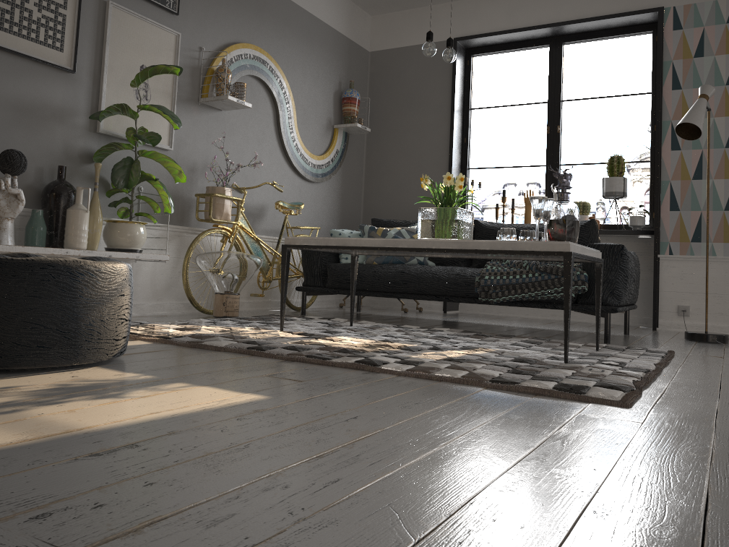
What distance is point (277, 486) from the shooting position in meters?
1.04

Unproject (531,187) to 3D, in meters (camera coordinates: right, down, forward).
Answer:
(9.65, -4.97, 36.71)

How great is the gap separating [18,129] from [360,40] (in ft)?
12.6

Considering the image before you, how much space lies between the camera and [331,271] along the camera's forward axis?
4627 millimetres

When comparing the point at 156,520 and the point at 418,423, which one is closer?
the point at 156,520

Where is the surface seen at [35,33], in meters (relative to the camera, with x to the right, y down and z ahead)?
(-1.77, -1.28, 3.35)

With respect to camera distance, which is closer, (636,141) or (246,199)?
(246,199)

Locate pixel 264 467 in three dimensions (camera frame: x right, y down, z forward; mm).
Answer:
(-173, 333, 1129)

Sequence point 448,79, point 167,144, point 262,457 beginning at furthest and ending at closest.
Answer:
point 448,79 → point 167,144 → point 262,457

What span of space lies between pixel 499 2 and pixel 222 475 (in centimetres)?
571

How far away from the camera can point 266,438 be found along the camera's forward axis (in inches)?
51.7

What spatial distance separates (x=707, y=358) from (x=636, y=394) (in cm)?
154

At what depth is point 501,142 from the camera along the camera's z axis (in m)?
37.6

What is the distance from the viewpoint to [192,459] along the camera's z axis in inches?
45.3

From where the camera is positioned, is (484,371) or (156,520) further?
(484,371)

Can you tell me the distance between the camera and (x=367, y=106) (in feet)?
21.3

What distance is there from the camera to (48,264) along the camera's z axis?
1.90 metres

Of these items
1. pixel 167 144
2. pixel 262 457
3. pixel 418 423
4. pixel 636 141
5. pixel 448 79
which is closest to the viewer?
pixel 262 457

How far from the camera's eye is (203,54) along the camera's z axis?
14.6ft

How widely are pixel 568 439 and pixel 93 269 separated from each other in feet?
4.83

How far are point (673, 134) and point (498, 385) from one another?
3.95 metres

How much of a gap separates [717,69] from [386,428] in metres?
4.81

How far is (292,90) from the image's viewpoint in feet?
17.6
